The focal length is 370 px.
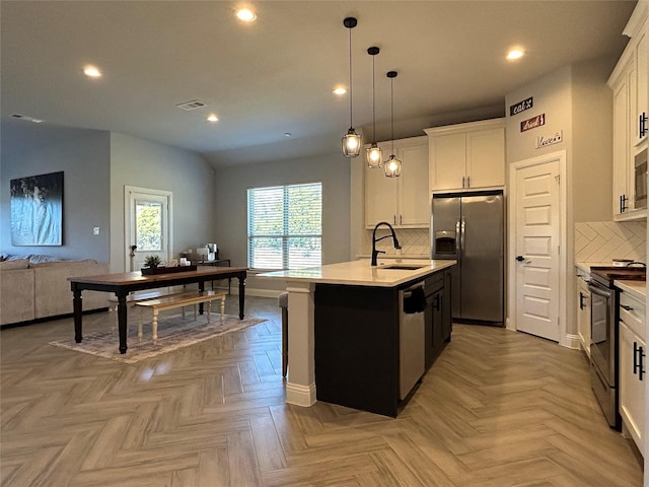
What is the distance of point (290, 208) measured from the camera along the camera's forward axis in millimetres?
7465

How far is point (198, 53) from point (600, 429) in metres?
4.35

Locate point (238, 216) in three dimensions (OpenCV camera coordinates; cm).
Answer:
(-185, -58, 802)

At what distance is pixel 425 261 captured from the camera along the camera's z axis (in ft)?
13.3

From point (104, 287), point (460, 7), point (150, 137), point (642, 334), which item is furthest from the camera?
point (150, 137)

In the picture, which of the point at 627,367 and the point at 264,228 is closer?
the point at 627,367

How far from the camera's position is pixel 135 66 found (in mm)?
3891

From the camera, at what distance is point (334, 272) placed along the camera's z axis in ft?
9.29

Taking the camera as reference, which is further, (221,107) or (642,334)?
(221,107)

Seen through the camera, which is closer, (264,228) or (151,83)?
(151,83)

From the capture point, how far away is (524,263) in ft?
14.6

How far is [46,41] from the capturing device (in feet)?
11.1

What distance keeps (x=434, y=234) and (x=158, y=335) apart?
383 cm

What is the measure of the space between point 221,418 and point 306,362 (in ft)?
2.11

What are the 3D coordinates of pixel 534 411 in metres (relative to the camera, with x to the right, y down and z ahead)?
(1.39, 1.11, 2.45)

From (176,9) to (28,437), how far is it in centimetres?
311

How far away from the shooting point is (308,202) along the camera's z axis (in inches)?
285

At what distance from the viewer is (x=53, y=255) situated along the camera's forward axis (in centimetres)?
702

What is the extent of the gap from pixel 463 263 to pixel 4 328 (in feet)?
19.7

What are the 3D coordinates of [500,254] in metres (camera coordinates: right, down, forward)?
(2.26, 0.14, 4.78)

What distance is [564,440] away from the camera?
2098 millimetres

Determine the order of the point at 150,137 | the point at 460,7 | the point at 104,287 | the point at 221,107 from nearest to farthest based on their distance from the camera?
the point at 460,7 → the point at 104,287 → the point at 221,107 → the point at 150,137

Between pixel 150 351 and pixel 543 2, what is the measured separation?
4.66 metres
